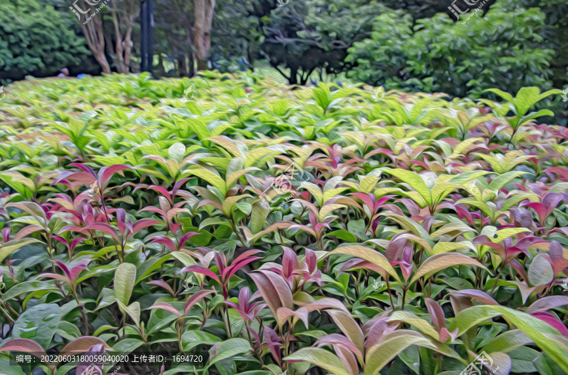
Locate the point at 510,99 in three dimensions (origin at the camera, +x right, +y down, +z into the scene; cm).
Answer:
(124, -48, 221)

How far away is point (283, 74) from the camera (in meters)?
9.82

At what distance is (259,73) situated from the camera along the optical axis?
477 centimetres

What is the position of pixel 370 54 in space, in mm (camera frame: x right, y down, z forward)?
(1594, -2441, 7371)

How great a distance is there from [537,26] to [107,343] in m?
7.91

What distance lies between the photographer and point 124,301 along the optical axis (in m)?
1.05

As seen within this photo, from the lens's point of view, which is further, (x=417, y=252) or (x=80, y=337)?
(x=417, y=252)

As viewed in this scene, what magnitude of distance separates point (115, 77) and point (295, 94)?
285 cm

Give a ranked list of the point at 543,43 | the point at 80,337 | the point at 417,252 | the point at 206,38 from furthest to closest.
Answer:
the point at 206,38 → the point at 543,43 → the point at 417,252 → the point at 80,337

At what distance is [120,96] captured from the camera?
3.55 metres

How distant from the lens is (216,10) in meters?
9.61

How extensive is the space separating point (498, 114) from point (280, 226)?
1925 millimetres

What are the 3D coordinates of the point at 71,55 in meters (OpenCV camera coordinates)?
(-5.92, -3.68, 11.18)

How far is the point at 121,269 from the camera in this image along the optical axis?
1.08 metres

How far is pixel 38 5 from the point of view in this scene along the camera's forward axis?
35.0ft

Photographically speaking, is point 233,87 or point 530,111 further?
point 530,111

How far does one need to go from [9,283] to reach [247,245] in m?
0.68

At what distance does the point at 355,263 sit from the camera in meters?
1.01

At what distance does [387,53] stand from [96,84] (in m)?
4.94

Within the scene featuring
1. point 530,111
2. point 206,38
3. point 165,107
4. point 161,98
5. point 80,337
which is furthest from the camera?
point 206,38

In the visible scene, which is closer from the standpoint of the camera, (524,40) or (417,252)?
(417,252)

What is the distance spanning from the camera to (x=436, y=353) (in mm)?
898

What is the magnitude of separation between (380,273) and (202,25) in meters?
8.22
